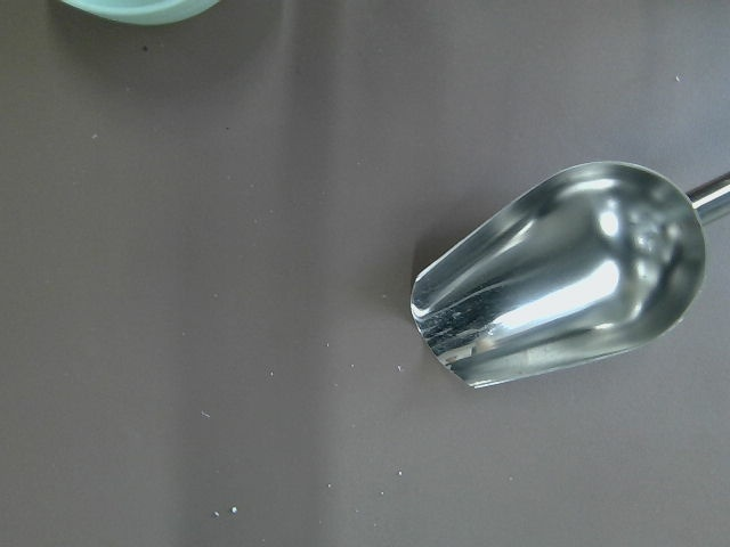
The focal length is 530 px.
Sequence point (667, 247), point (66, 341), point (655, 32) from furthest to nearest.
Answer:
1. point (66, 341)
2. point (655, 32)
3. point (667, 247)

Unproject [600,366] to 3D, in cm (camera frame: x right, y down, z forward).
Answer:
(13.6, 5.5, 30.7)

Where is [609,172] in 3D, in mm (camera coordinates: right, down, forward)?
(121, -49, 261)

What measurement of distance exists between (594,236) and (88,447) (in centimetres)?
31.6

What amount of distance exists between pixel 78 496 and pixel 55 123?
0.224m

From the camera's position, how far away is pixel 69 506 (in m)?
0.321

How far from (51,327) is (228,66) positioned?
187 millimetres

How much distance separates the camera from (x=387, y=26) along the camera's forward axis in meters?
0.297

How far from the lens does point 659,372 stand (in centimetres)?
30.6

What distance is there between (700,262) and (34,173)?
366mm

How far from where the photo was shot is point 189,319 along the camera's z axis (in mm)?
312

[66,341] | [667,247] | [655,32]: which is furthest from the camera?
[66,341]

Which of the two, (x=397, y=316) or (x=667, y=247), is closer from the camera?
(x=667, y=247)

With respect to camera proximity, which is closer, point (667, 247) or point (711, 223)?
point (667, 247)

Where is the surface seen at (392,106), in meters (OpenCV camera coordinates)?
(0.015, -0.094, 0.300)

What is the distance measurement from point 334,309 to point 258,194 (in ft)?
0.264

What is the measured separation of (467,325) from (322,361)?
0.087 metres

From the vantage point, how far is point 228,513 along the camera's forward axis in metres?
0.319

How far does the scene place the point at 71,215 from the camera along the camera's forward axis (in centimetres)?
31.0

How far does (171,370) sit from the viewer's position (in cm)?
31.4

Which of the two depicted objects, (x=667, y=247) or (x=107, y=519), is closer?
(x=667, y=247)

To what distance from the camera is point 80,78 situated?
0.999 feet

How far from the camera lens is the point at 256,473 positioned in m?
0.317
